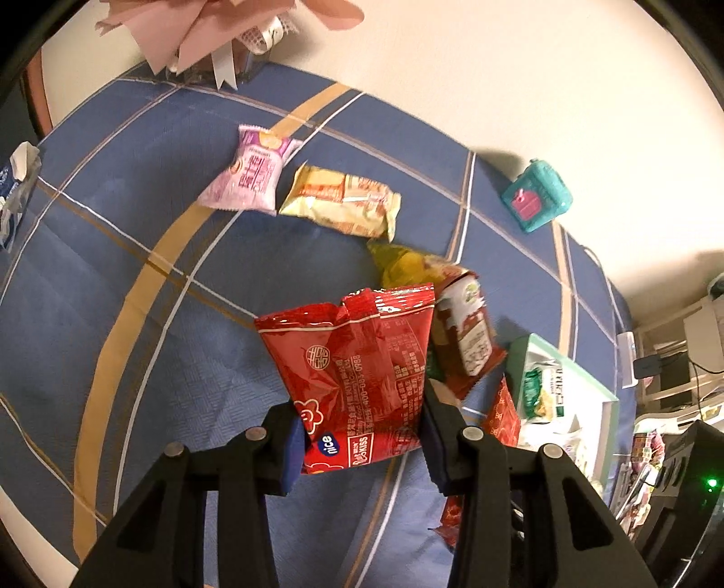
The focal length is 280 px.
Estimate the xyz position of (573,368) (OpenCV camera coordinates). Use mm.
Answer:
(264, 72, 264)

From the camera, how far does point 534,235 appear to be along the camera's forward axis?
0.352 meters

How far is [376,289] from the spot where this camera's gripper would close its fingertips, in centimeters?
11.1

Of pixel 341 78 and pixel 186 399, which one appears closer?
pixel 186 399

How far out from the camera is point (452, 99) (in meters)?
0.311

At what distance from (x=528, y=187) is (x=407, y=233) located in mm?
210

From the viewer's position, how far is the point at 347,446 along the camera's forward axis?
9.6cm

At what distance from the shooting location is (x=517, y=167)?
0.365 m

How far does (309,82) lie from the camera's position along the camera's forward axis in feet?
1.003

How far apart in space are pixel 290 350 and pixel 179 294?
13.6cm

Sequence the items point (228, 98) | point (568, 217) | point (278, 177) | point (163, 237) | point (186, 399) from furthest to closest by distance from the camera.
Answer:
point (568, 217) > point (228, 98) > point (278, 177) > point (163, 237) > point (186, 399)

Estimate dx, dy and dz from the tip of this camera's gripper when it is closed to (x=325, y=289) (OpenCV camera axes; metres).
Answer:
(-0.027, -0.051, 0.082)

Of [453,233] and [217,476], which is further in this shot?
[453,233]

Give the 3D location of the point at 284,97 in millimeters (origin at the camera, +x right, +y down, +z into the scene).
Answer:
(-99, -280, 276)

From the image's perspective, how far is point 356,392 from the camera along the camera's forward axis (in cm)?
9.5

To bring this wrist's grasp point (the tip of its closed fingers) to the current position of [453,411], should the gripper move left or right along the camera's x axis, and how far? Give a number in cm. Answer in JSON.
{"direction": "right", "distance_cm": 3.3}

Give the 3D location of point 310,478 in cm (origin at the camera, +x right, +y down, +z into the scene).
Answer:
(-3.5, 11.6, 16.4)

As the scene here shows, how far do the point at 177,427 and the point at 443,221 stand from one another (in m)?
0.306

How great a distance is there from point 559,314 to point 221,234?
408 millimetres

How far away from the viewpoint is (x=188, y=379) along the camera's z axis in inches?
6.22

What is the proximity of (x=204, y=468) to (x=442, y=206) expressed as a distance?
31.2 cm

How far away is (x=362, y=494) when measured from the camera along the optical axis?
0.560 ft

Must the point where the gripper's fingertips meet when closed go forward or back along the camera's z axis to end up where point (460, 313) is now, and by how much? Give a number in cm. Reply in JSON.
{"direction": "forward", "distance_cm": 4.0}

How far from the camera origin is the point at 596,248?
41.4 centimetres

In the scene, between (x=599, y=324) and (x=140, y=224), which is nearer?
(x=140, y=224)

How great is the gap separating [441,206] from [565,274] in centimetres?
25.6

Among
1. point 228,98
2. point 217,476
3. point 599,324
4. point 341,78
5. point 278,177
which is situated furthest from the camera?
point 599,324
